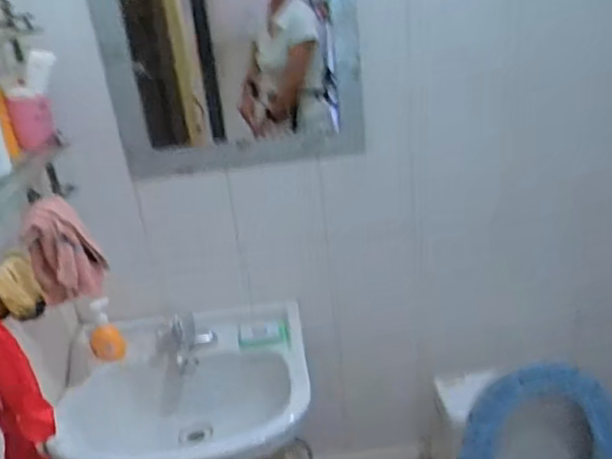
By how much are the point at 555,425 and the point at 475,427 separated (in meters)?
0.150

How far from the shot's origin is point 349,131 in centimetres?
135.6

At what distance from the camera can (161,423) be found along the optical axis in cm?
139.0

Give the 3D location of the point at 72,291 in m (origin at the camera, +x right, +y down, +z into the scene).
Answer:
(-0.424, 0.113, 1.136)

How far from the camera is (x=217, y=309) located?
4.676ft

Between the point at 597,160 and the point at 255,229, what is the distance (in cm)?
77.4

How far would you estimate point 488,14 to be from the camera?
3.706 feet

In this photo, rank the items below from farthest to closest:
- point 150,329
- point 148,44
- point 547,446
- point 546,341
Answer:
point 148,44 > point 546,341 > point 150,329 > point 547,446

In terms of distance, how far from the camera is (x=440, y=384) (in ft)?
4.694

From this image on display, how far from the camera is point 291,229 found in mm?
1426

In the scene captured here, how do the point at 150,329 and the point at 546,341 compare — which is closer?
the point at 150,329

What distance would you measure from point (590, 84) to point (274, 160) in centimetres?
64.7

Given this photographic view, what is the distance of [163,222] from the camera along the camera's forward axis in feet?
4.550

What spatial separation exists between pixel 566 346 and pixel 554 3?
0.902 meters

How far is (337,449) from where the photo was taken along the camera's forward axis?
63.01 inches

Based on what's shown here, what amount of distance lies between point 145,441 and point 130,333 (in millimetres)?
244

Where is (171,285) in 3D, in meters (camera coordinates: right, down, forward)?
(-0.304, 0.126, 1.414)

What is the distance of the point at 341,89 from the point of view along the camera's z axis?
1328 millimetres

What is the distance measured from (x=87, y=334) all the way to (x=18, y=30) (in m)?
0.673

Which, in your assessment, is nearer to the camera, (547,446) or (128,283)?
(547,446)

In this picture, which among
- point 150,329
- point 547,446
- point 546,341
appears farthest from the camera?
point 546,341

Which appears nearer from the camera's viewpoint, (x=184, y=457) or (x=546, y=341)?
(x=184, y=457)

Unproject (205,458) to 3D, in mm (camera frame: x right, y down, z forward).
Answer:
(-221, 504, 1378)
